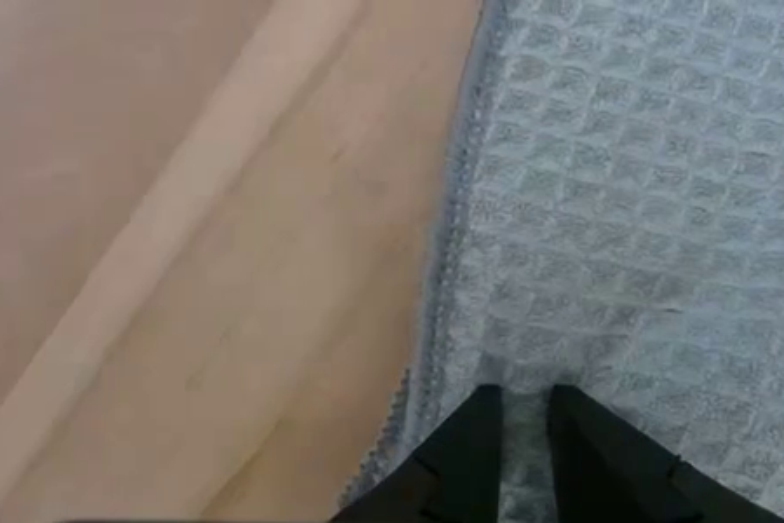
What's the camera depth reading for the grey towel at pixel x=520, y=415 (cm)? 10.7 cm
